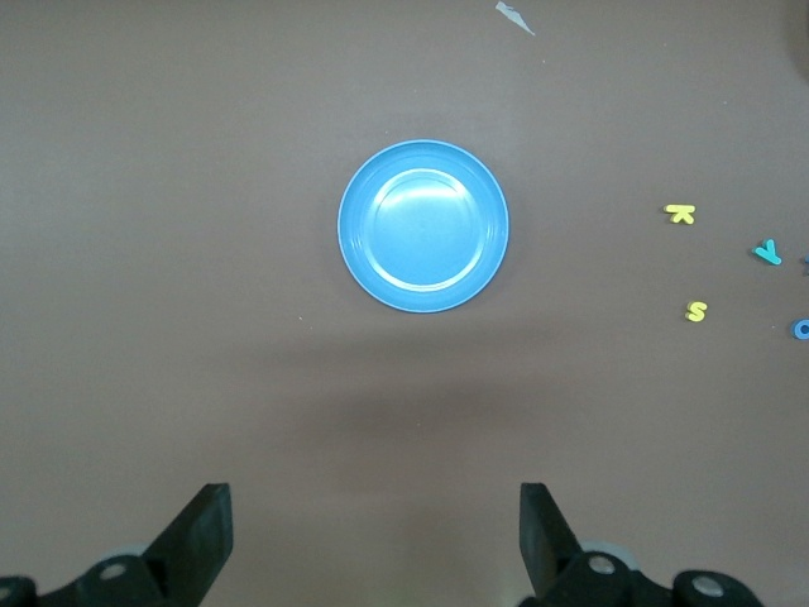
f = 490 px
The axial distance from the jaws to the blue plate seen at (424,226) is 430 millimetres.
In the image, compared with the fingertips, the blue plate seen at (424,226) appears higher.
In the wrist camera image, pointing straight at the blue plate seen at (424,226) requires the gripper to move up.
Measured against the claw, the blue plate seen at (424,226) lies right.
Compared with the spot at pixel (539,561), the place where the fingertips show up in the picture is higher.
